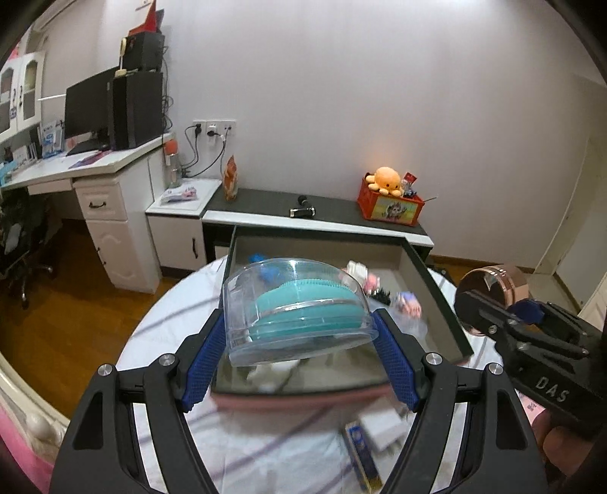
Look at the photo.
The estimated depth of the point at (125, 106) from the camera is 65.5 centimetres.
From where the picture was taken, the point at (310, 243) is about 35.2 centimetres away.
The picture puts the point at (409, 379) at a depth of 6.3 centimetres.
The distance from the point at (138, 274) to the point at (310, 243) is 103.8 centimetres.
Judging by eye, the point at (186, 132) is 105.2 centimetres from the camera.
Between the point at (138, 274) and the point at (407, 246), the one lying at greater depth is the point at (138, 274).
